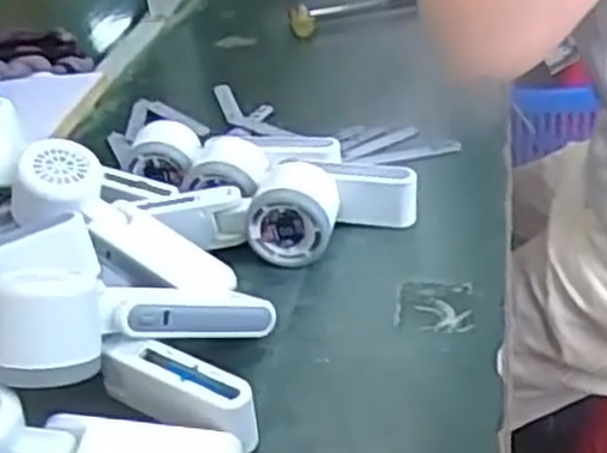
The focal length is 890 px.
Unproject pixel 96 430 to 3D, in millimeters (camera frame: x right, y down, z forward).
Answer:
(-106, 105, 451)

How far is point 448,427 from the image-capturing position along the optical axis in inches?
18.56

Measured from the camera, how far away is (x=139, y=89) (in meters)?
0.928

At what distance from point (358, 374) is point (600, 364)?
420 millimetres

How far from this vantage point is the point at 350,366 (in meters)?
0.519

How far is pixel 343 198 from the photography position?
0.637 metres

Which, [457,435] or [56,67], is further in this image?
[56,67]

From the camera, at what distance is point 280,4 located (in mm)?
1117

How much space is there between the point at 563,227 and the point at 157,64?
0.464 metres

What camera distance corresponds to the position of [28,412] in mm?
456

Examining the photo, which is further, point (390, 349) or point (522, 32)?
point (522, 32)

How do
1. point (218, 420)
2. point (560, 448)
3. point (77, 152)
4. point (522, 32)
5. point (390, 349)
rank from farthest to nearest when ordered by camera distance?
point (560, 448) → point (522, 32) → point (77, 152) → point (390, 349) → point (218, 420)

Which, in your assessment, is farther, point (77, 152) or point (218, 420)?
point (77, 152)

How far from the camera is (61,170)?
586 millimetres

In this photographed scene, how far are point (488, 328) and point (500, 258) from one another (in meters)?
0.075

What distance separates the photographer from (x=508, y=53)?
0.674m

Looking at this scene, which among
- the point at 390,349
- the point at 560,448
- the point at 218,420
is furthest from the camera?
the point at 560,448

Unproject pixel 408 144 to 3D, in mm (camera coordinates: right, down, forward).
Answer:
(86, -68, 740)

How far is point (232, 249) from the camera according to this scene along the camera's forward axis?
2.056ft

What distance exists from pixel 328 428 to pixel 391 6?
64.3 centimetres

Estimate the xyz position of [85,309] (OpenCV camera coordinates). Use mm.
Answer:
(-119, 46, 482)

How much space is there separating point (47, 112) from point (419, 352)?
1.812 ft

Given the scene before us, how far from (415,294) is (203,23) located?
615 mm
